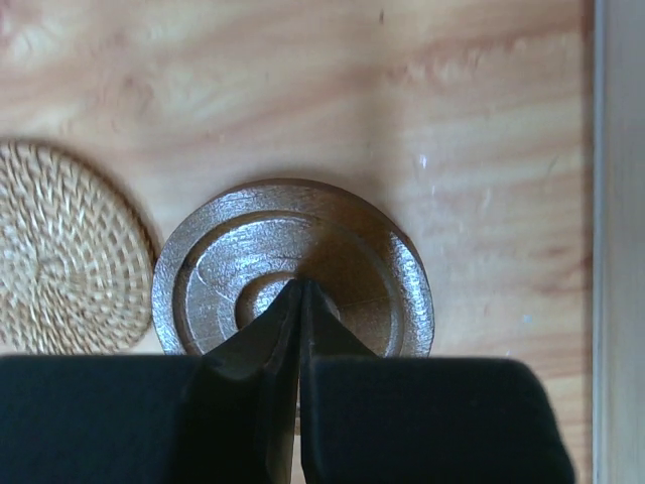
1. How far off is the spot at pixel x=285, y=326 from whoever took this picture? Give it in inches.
3.9 in
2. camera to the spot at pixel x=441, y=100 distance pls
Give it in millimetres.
128 mm
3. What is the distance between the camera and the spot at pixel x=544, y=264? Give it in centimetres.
14.2 cm
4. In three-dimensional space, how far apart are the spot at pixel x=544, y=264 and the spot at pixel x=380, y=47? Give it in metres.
0.096 m
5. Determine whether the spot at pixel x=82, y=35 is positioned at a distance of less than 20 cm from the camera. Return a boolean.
true
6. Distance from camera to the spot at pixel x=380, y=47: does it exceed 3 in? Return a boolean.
true
